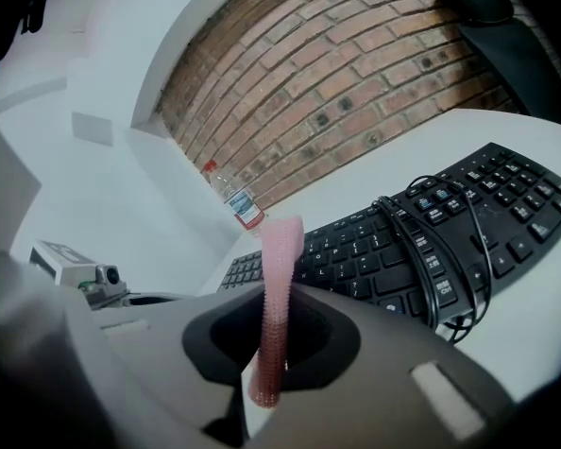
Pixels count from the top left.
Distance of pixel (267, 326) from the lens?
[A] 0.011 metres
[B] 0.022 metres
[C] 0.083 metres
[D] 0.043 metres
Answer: [C]
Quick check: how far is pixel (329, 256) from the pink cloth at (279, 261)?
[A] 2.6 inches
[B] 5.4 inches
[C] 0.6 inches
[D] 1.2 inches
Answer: [A]
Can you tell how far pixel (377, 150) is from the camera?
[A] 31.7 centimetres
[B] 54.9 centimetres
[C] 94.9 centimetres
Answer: [A]
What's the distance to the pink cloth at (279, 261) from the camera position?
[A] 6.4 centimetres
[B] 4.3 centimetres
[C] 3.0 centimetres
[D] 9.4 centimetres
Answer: [D]
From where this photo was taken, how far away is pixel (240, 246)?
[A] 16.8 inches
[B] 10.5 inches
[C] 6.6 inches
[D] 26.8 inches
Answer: [A]
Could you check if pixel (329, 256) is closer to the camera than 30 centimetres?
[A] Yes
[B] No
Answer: [A]
